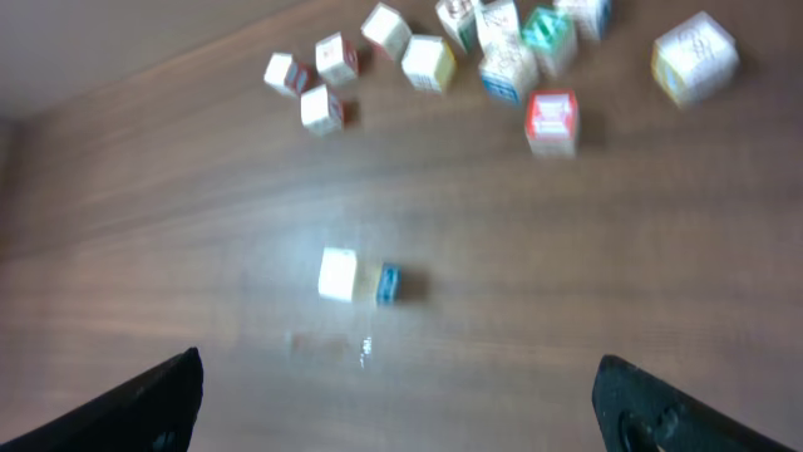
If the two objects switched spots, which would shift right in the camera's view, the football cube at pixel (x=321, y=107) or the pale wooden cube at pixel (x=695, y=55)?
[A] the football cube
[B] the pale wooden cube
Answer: [A]
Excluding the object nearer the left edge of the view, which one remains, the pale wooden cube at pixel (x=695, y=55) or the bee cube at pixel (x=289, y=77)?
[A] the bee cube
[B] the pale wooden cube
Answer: [B]
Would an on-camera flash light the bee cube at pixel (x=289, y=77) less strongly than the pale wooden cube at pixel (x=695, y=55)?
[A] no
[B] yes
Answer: [B]
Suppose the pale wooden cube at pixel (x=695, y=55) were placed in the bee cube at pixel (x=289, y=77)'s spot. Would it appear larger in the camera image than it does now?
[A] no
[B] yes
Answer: [A]
